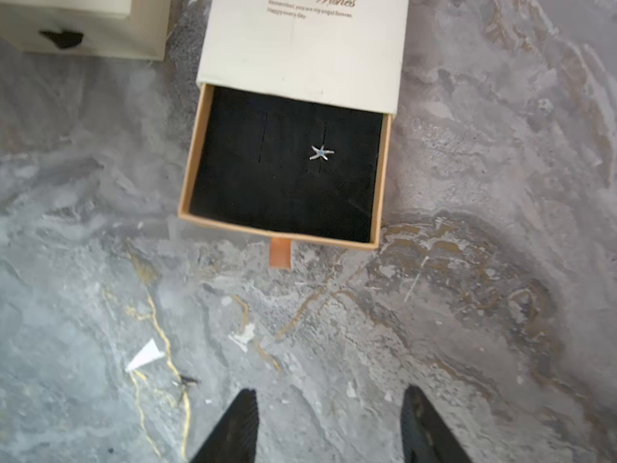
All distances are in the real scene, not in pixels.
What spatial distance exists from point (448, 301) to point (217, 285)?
12.3 centimetres

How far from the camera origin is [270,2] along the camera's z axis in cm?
15.4

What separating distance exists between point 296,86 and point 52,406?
0.186 m

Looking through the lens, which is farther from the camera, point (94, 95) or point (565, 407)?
point (94, 95)

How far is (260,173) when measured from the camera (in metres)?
0.158

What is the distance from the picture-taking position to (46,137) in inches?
7.34

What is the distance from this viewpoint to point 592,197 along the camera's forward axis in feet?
0.577

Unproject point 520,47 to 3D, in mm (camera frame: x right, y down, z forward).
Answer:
(128, -103, 186)

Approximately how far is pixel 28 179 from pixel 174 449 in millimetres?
149

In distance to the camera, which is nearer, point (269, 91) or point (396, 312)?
point (269, 91)

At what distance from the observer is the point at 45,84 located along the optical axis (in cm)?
19.0

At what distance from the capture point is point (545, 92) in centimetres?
18.3

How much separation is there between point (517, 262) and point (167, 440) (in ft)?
0.655

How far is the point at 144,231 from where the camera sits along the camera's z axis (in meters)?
0.180

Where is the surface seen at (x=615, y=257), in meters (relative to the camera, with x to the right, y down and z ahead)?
(0.172, 0.013, 0.172)

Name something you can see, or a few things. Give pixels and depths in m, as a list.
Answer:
- marble tabletop [543,287]: 0.172 m
- jewelry box [308,16]: 0.153 m
- white paper scrap [146,356]: 0.174 m

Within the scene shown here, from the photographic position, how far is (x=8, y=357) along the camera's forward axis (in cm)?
17.6
